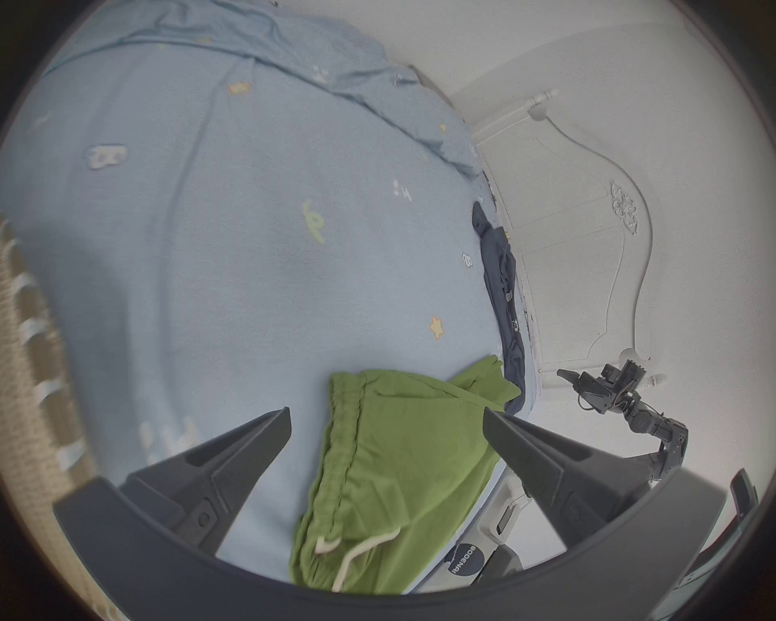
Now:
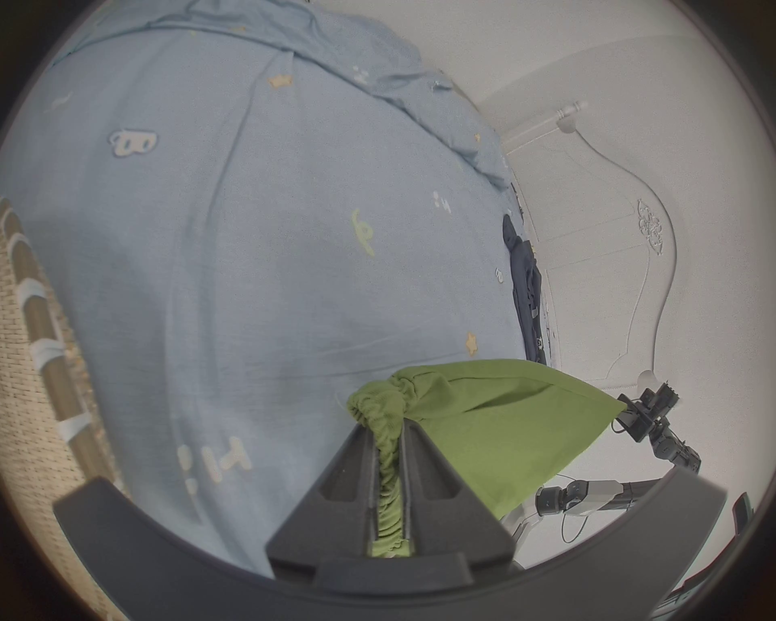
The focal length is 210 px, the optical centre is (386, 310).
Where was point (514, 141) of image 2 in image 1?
[486, 131]
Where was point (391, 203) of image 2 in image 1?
[344, 192]
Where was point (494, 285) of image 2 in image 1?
[462, 270]
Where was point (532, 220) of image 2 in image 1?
[505, 206]
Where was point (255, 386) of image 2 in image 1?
[207, 368]
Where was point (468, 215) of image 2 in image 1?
[431, 202]
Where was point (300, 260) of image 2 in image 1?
[248, 250]
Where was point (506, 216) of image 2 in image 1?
[476, 203]
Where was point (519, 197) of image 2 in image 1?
[491, 185]
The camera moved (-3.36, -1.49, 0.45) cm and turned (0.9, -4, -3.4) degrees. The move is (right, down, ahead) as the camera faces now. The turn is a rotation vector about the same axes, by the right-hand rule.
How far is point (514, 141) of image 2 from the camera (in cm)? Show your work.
In image 1: (486, 131)
Lens distortion: too large to triangulate
Depth by eye: about 82.7 cm
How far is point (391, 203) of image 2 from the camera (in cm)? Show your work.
In image 1: (344, 192)
Lens distortion: too large to triangulate
Depth by eye: about 24.3 cm
